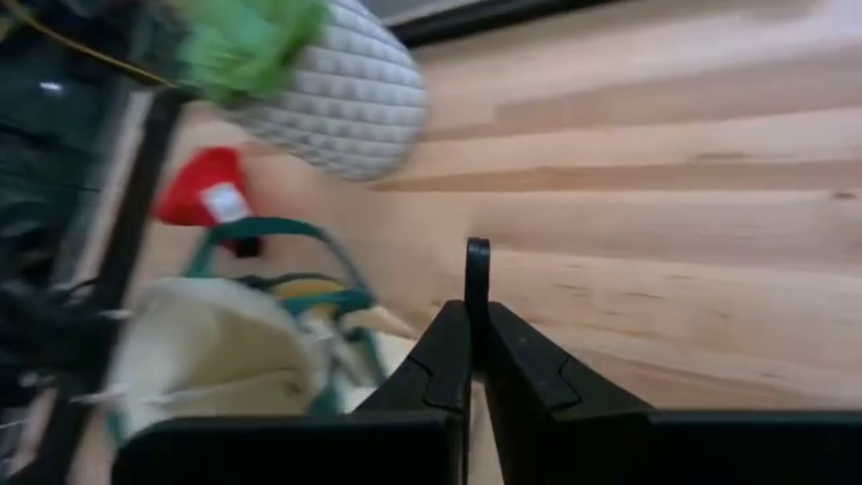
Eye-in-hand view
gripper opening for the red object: 89 mm
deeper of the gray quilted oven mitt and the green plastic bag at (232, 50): the gray quilted oven mitt
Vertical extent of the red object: 65 mm
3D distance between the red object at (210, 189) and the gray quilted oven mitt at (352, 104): 189 mm
